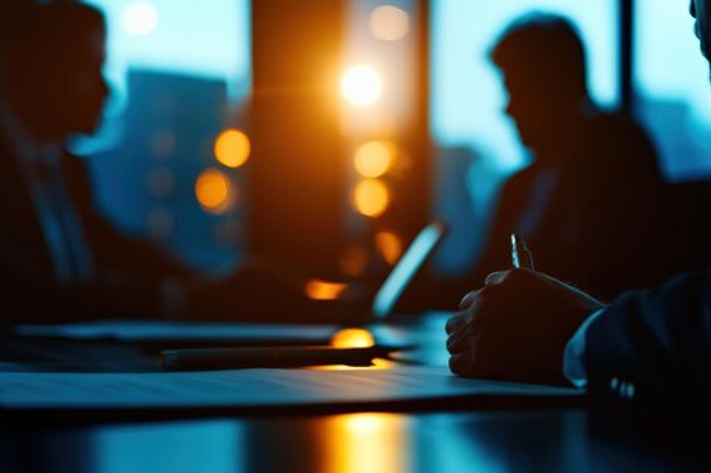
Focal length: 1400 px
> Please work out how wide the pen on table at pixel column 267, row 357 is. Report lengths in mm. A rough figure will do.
About 12 mm.
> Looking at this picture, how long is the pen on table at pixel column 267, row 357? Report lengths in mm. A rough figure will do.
About 131 mm.
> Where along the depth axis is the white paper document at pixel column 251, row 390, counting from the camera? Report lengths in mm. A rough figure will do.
About 675 mm.
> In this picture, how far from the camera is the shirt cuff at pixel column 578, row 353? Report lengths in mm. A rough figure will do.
About 710 mm.
